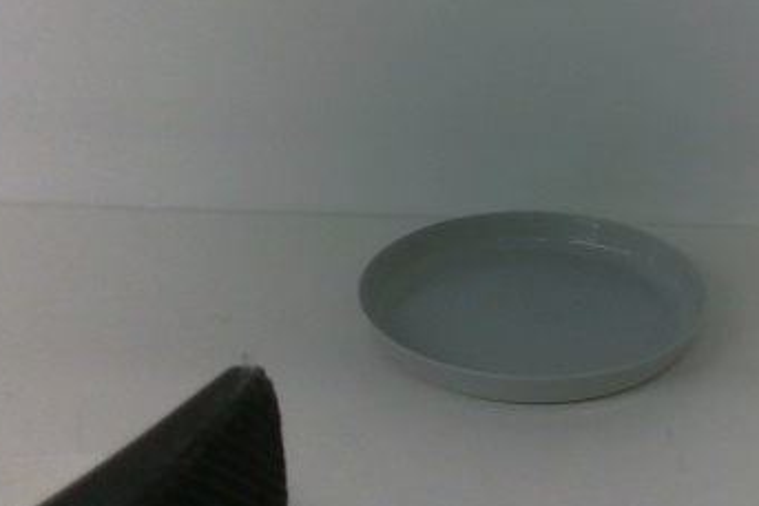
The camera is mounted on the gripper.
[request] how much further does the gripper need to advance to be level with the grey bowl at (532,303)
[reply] 40 centimetres in the pointing direction.
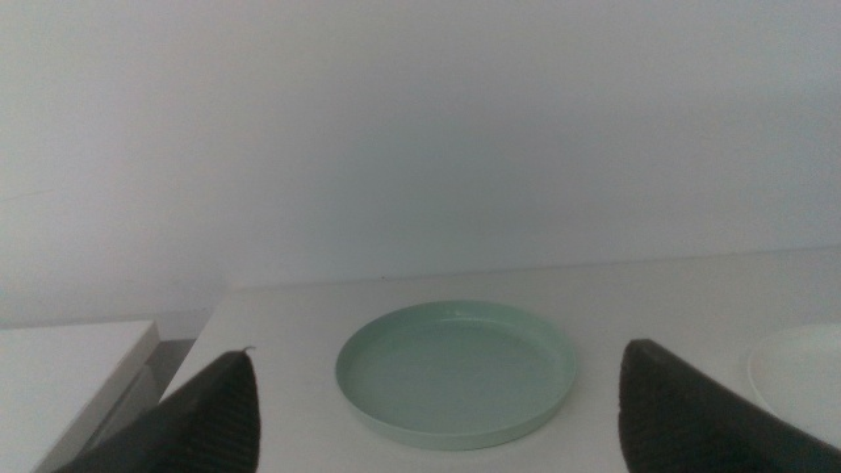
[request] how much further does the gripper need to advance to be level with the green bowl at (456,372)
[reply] 30 centimetres in the pointing direction.
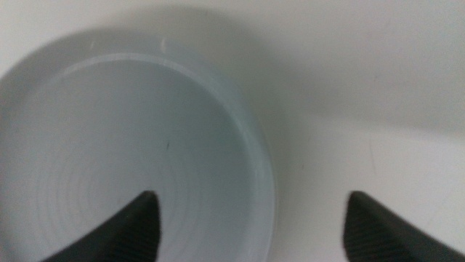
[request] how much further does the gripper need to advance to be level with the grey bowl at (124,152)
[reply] 7 centimetres in the pointing direction.
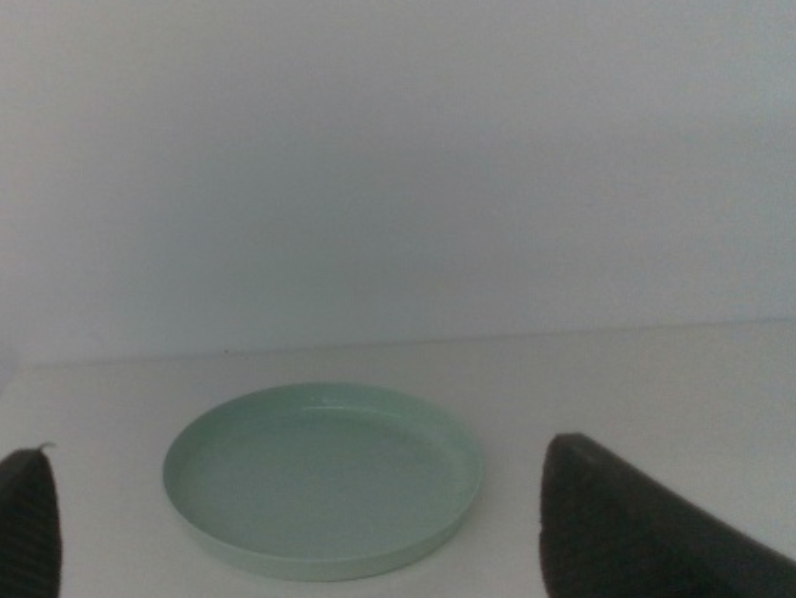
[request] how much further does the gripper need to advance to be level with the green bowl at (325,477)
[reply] 30 centimetres in the pointing direction.
